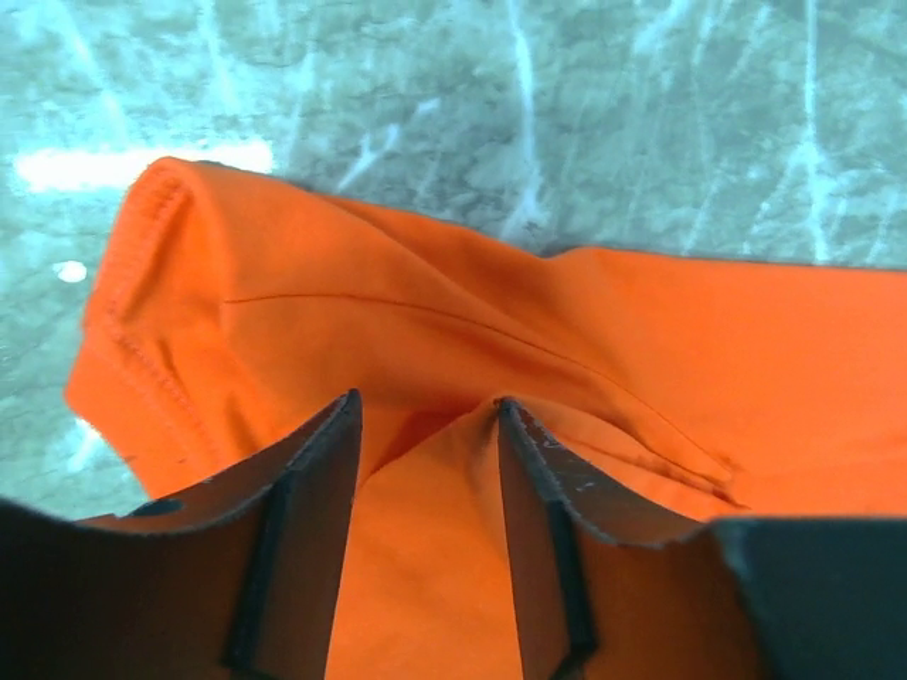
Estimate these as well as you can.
How much further along its pointing direction must the tool tip go to reach the level of the orange cloth at (731,388)?

approx. 4.5cm

gripper has to go left to reach the orange cloth at (731,388)? Write 1 for yes and 0 for no.

0

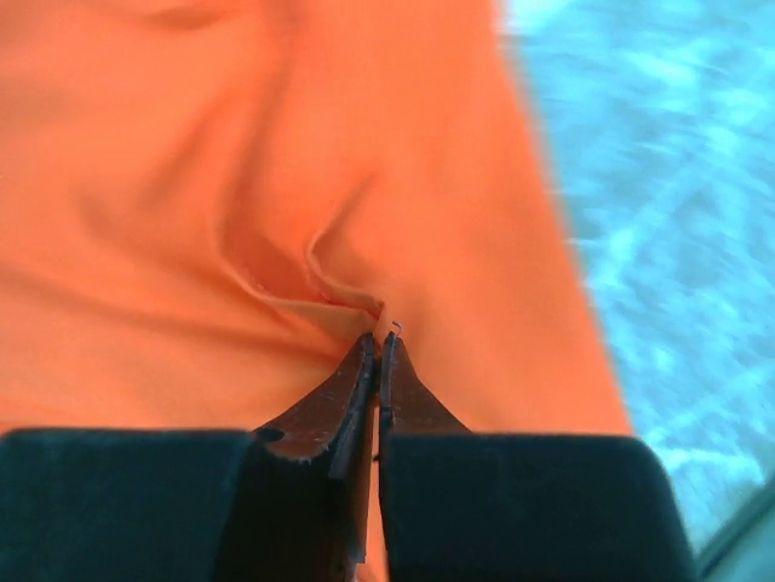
How much further along its pointing direction must the tool tip go to reach the level of the orange cloth at (246,182)?

approx. 4.9cm

gripper has to go left to reach the orange cloth at (246,182)? Write 1 for yes and 0 for no.

1

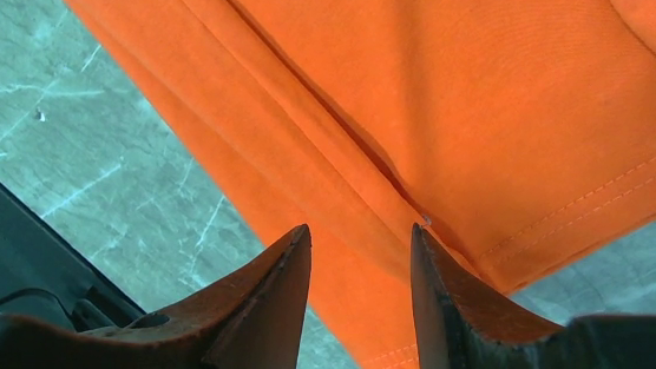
How much further along its pointing direction must the tool tip go to reach the level of the orange cloth at (513,71)?

approx. 5.1cm

gripper has to go left to reach the orange cloth at (513,71)? Write 1 for yes and 0 for no.

0

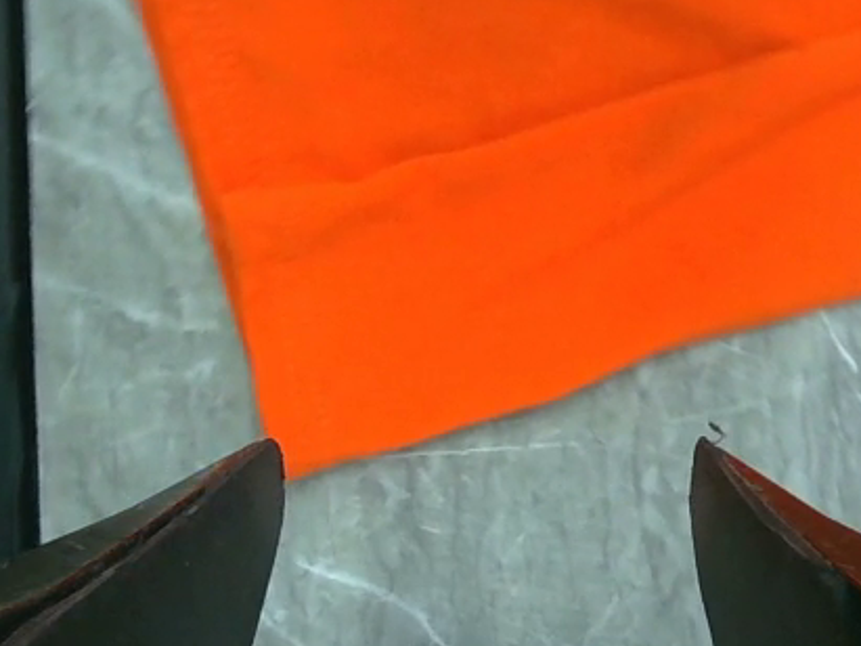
How much further along its pointing direction must the tool tip go to reach the level of the orange cloth at (533,126)?

approx. 13.8cm

gripper has to go left to reach the orange cloth at (533,126)? Write 1 for yes and 0 for no.

0

